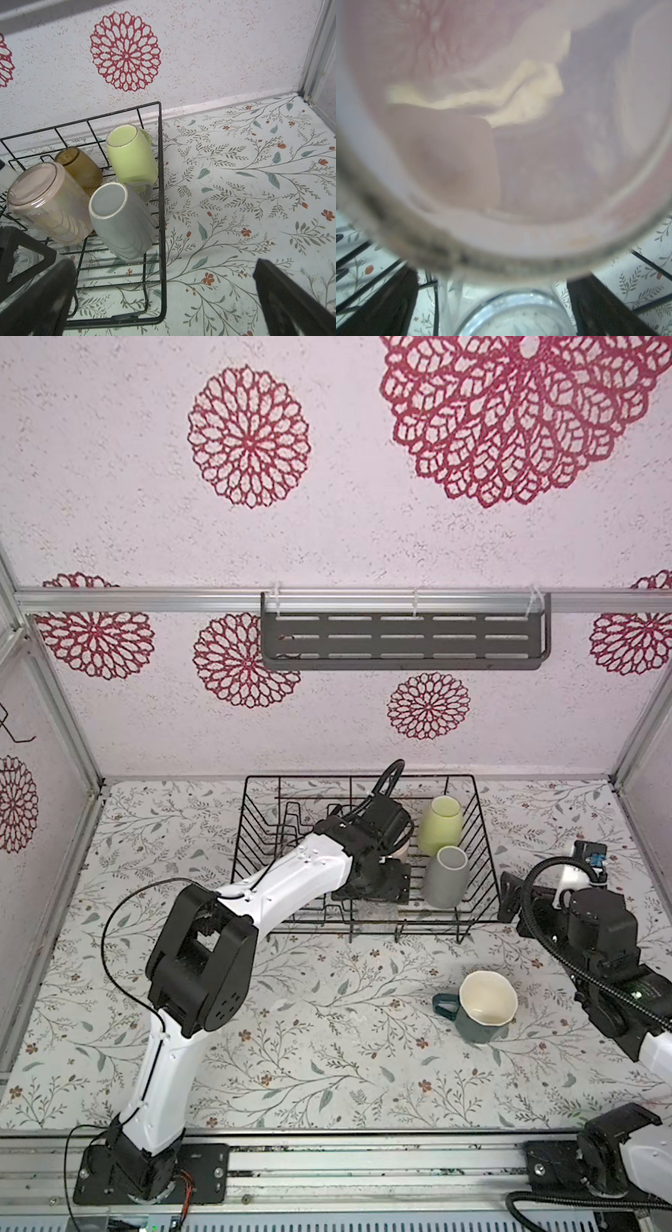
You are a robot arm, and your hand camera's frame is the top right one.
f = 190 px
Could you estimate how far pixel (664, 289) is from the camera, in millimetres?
232 mm
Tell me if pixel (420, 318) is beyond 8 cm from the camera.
Yes
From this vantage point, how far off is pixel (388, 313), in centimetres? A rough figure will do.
8 cm
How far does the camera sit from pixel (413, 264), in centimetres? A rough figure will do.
15 cm
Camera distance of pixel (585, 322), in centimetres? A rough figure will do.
7 cm
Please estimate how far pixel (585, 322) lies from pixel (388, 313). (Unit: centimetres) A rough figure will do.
8 cm
